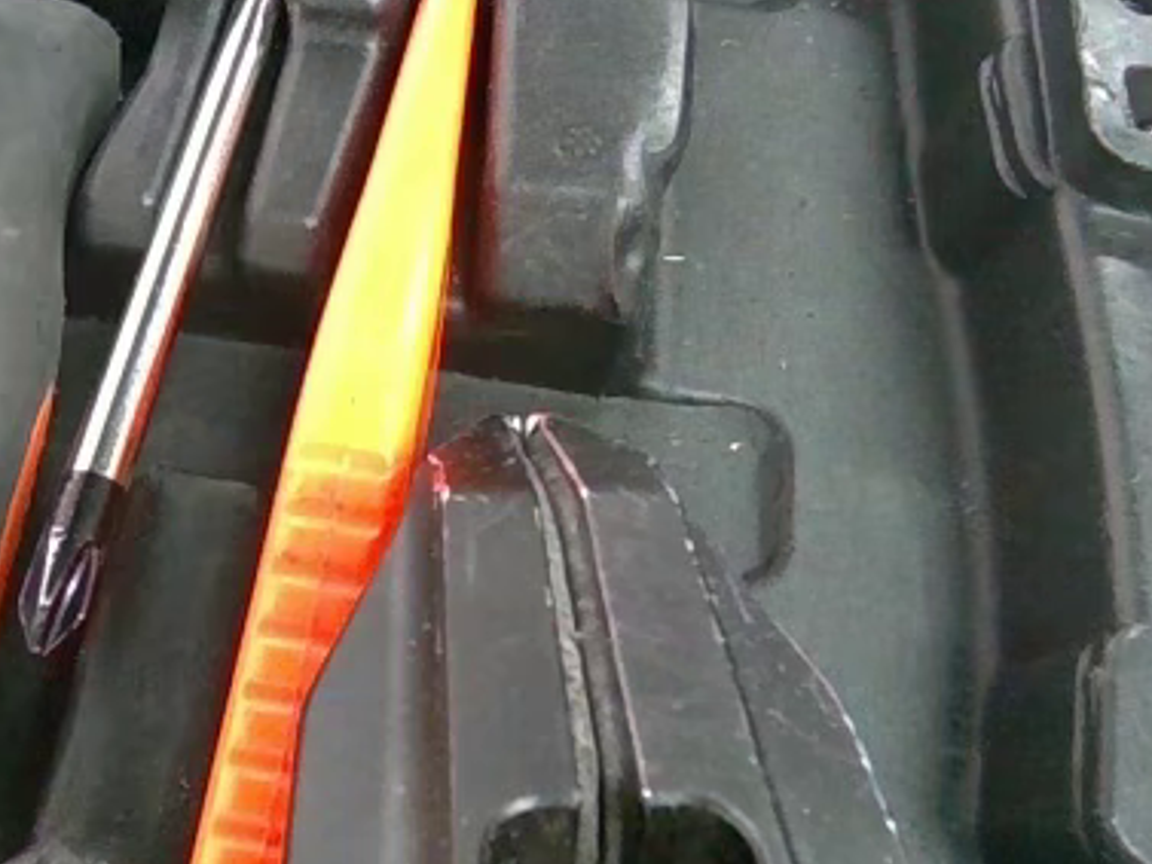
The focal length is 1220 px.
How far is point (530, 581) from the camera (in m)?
0.090
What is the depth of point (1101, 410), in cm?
10.3
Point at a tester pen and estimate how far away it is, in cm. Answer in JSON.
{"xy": [337, 544], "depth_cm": 9.1}
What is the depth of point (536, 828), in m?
0.062
